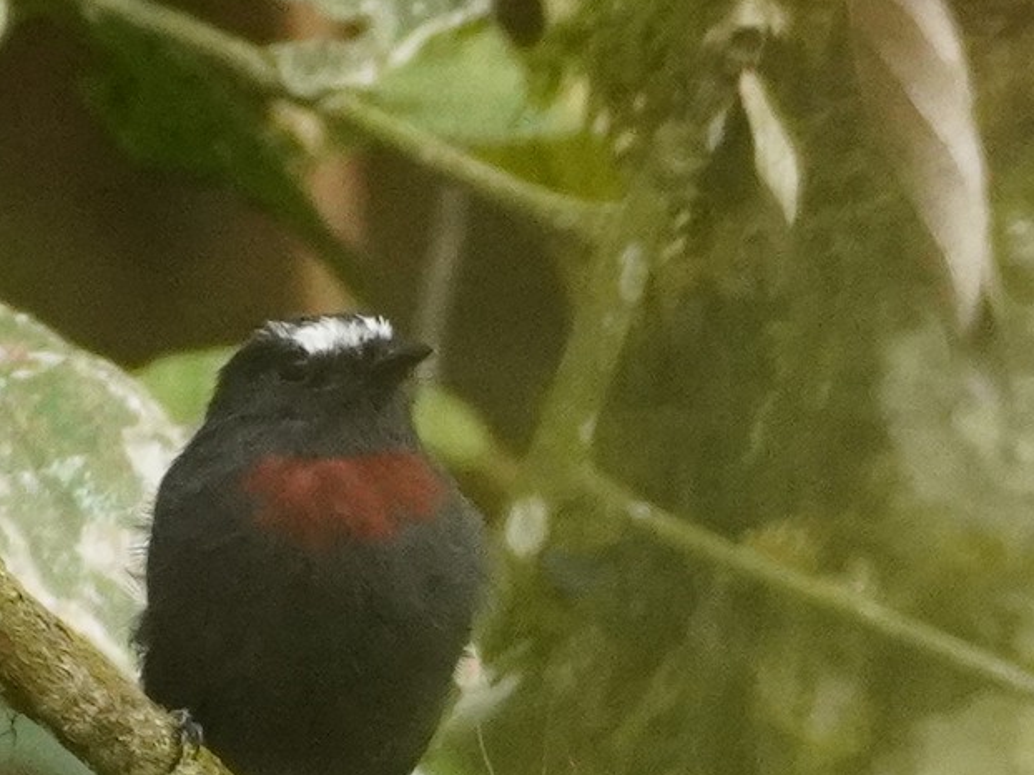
What's the distance to the dried brown leaf located at column 772, row 145 from the camera position (millimetres)? -> ~550 mm.
What's farther from the viewpoint: the point at column 266, row 147 or the point at column 835, row 744? -> The point at column 266, row 147.
Estimate, in the real 3D scene, the distance from the dried brown leaf located at column 772, row 145 to the point at column 266, row 147. (Unit: millimetres) -> ~183 mm.
